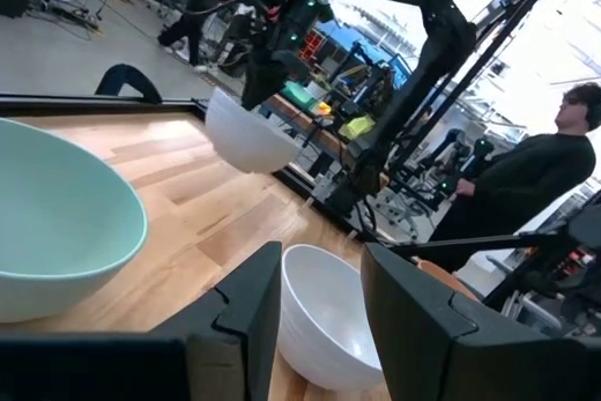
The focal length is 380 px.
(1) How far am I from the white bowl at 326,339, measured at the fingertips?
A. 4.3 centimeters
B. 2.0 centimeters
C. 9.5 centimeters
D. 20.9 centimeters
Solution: D.
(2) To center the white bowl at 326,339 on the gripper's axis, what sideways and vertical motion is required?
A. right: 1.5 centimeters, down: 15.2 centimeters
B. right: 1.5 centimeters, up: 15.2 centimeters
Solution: A.
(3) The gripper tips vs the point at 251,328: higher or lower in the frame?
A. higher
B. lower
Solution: A.
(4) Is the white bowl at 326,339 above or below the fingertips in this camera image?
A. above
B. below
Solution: B.
